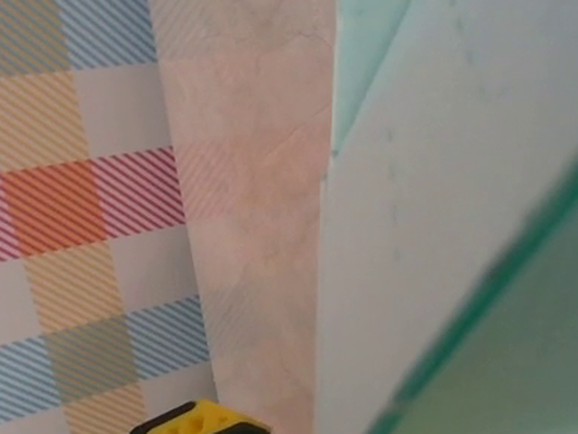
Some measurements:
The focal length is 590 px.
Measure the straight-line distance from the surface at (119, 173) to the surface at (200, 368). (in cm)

25 centimeters.

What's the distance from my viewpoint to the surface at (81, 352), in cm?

65 centimeters.

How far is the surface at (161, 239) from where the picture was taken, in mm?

664 millimeters.

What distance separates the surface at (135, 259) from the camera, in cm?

66 centimeters.

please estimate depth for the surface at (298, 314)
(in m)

0.37 meters.

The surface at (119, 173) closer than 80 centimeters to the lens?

Yes.

